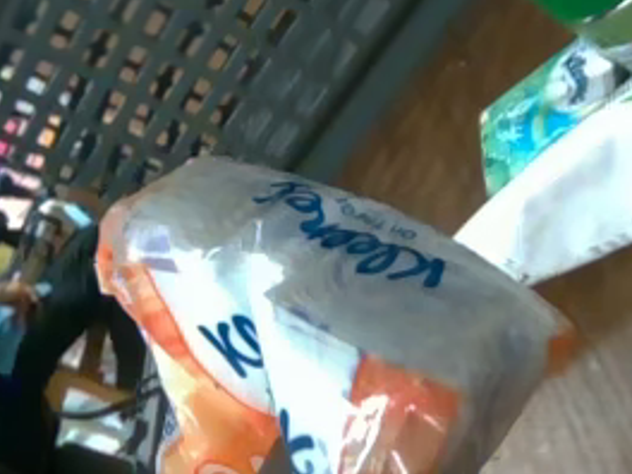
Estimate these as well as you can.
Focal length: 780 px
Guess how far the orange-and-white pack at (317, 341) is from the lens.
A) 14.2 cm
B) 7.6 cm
B

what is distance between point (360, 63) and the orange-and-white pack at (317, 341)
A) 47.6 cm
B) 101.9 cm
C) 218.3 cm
A

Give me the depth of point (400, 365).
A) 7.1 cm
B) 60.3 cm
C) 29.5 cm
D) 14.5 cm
A

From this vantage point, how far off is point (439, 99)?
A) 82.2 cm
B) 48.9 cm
B

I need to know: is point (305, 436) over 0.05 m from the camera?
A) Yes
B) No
A

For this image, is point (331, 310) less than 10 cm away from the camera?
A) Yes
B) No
A

